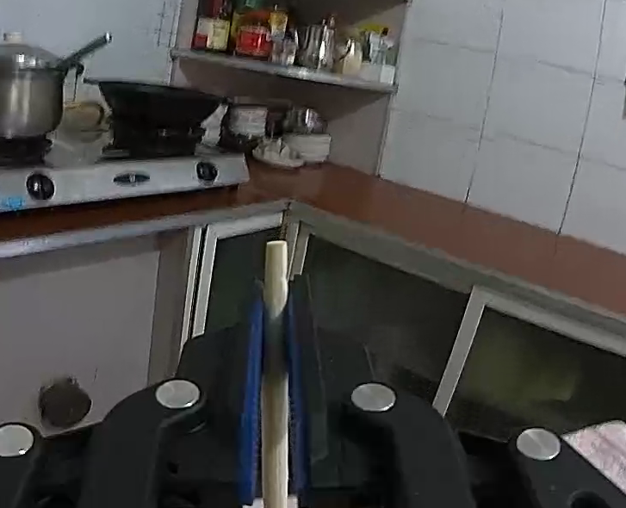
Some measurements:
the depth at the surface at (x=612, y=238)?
142.6 cm

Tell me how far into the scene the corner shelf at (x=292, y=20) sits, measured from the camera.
171.3 cm

